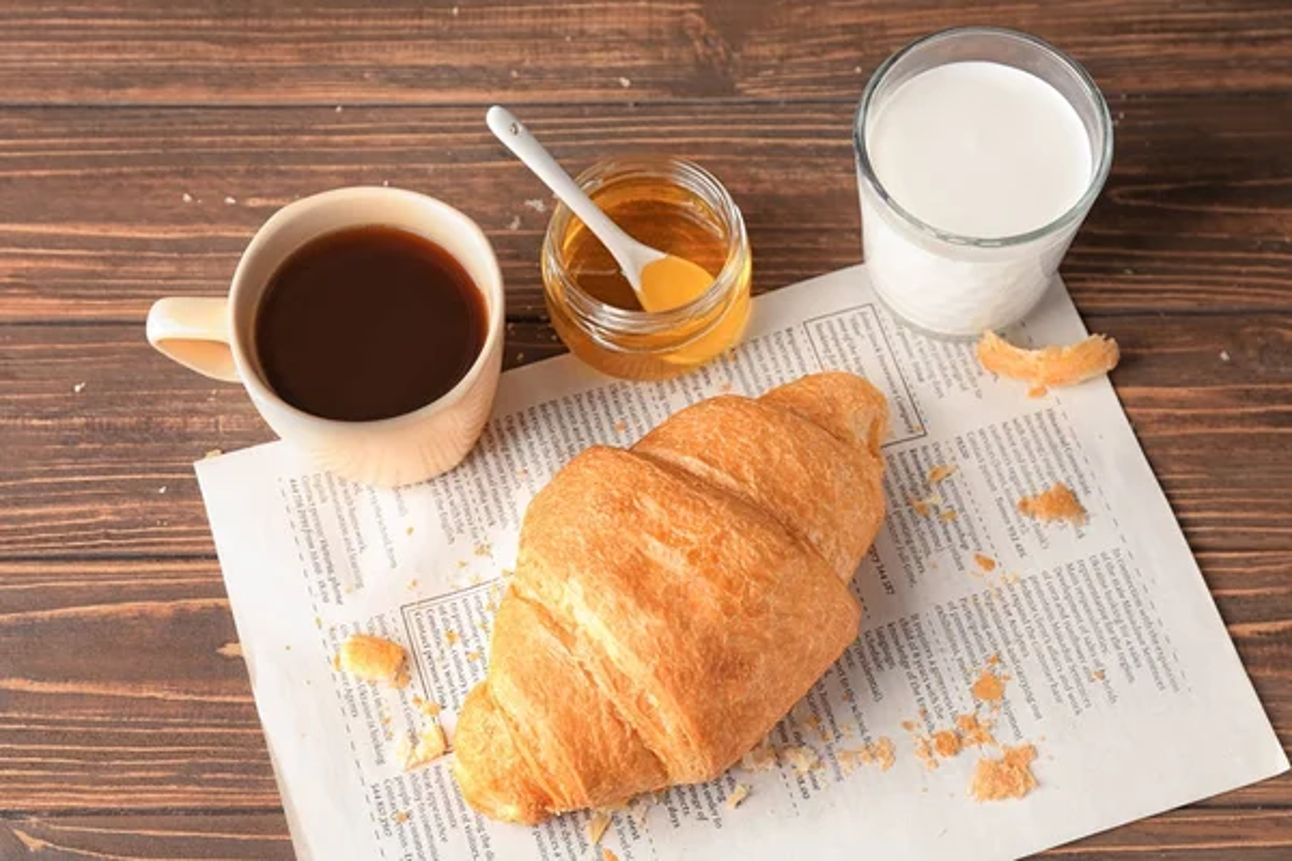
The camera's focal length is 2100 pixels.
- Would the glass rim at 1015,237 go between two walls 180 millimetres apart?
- Yes.
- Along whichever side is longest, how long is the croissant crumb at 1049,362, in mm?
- Approx. 44 millimetres.
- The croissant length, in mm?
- Approx. 162 millimetres.
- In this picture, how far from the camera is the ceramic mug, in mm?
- Approx. 605 millimetres.
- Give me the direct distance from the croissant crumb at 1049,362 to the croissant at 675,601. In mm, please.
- Approx. 160 millimetres.
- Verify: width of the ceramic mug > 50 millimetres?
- Yes.
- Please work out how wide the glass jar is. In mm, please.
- Approx. 66 millimetres.
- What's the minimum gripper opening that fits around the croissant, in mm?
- Approx. 92 millimetres.
